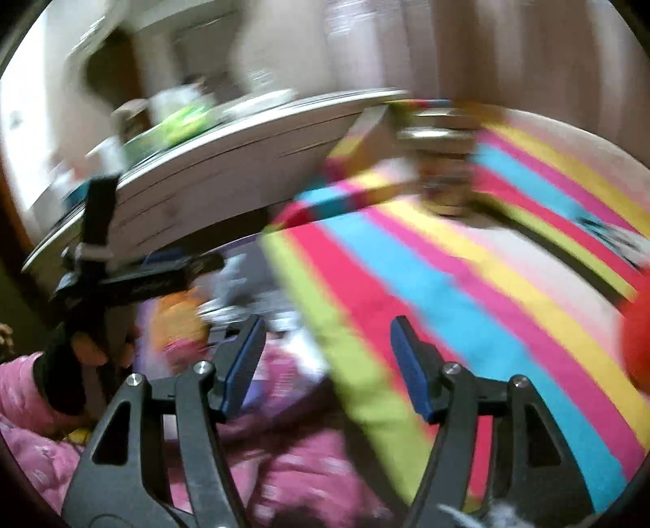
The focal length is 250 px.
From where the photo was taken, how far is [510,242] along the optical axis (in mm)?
303

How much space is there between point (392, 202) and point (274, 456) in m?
0.437

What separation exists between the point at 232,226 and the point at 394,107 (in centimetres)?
45.4

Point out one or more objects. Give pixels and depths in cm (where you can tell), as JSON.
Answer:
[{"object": "striped cloth", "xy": [467, 284], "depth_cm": 26.6}, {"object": "pink sleeve", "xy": [24, 382]}]

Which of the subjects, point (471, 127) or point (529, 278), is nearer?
point (529, 278)

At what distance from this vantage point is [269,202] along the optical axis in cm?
55.1

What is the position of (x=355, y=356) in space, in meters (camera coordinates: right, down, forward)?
(0.026, 0.099, 0.228)

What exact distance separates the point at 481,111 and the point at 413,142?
33.4 cm

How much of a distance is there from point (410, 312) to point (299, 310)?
0.127 metres

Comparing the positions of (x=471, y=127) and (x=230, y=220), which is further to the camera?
(x=230, y=220)

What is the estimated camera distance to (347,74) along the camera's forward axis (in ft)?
2.508

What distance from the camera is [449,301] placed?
25.4 cm

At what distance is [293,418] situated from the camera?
0.203m

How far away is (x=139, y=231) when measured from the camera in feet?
1.553

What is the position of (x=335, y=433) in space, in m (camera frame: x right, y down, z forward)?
(0.006, 0.164, 0.188)

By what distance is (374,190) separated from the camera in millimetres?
455

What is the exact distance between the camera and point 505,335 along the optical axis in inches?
7.89
